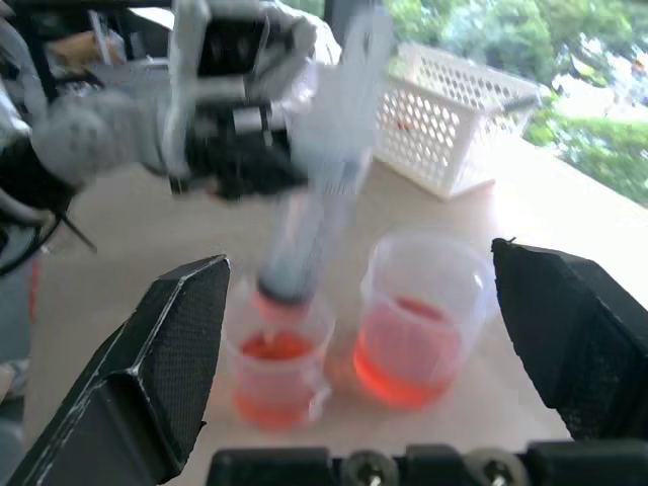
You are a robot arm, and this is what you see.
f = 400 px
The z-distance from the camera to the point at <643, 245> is 49 centimeters.
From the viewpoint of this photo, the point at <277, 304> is 24 centimeters away.
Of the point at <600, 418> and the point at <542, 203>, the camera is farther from the point at <542, 203>.
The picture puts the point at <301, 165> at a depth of 19 centimeters.
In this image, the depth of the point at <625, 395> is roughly 6 centimeters.
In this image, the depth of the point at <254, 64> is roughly 23 centimeters.
